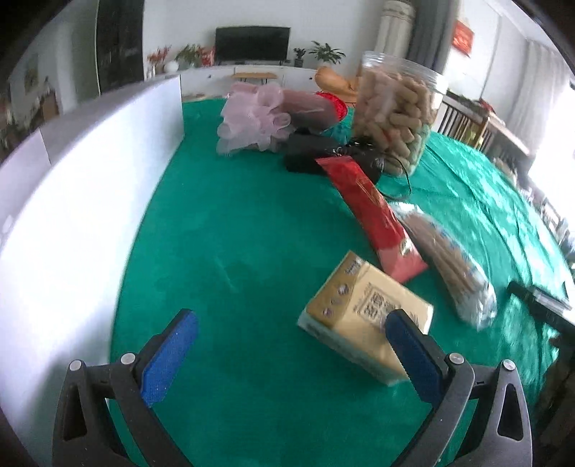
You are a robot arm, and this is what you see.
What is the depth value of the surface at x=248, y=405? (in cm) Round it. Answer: About 9 centimetres.
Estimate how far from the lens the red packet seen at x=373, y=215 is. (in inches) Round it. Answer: Close to 6 inches.
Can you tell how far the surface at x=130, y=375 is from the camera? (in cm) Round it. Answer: It's roughly 5 centimetres from the lens.
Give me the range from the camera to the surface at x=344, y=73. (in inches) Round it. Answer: Looks like 78 inches.
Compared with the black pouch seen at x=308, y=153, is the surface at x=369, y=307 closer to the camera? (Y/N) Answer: Y
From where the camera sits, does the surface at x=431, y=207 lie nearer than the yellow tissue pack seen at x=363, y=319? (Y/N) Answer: N
